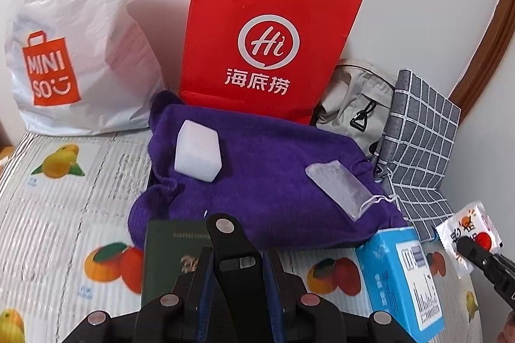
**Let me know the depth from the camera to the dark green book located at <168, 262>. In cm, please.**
Approx. 17.5 cm.

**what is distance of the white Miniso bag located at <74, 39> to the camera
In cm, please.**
Approx. 16.9 cm.

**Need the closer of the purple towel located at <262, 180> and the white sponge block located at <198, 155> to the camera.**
The white sponge block.

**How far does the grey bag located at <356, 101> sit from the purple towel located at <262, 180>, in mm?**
Approx. 241 mm.

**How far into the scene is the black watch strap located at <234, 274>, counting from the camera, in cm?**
Approx. 10.8 cm.

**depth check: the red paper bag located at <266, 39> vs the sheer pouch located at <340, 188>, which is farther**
The sheer pouch.

